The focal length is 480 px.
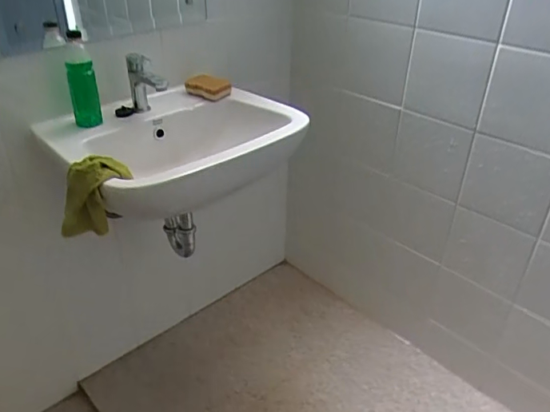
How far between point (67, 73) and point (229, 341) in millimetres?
960

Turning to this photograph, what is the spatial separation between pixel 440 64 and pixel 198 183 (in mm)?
710

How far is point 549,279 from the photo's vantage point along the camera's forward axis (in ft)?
3.776

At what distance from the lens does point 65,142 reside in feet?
3.097

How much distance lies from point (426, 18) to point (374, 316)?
909mm

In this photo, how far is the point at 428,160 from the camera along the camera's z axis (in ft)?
4.128

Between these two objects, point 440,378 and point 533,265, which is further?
point 440,378

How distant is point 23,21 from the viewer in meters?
0.896

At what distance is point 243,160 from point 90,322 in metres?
0.770

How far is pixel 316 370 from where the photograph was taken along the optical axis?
57.26 inches

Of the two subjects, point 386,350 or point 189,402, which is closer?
point 189,402

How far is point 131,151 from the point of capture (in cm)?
106.4

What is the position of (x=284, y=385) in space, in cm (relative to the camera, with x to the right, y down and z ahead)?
(2.9, 52.3, 141.0)

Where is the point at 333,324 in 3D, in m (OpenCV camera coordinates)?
(0.193, 0.391, 1.601)

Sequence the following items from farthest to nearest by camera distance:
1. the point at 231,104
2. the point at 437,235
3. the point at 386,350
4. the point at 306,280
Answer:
the point at 306,280, the point at 386,350, the point at 437,235, the point at 231,104

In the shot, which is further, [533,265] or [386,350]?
[386,350]

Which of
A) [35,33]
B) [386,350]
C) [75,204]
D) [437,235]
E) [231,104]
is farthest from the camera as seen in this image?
[386,350]

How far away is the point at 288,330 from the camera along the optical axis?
1.597m

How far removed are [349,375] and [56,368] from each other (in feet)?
2.798

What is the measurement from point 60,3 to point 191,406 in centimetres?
175.2

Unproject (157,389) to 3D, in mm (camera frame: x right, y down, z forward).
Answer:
(-340, 532, 1392)

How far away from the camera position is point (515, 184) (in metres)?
1.127

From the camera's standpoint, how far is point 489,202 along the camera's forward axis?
1.182 meters
